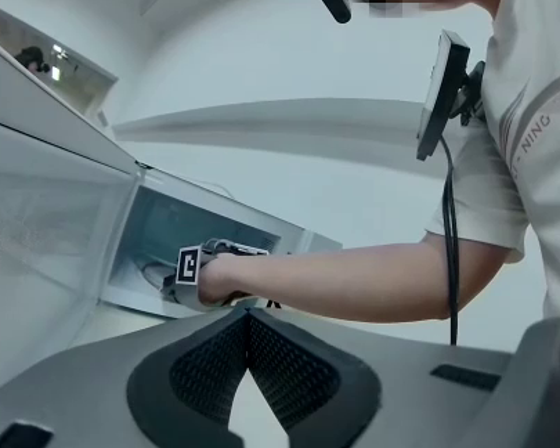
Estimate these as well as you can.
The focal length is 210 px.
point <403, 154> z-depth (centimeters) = 66.5
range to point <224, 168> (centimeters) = 103.3
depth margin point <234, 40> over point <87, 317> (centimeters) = 81.2
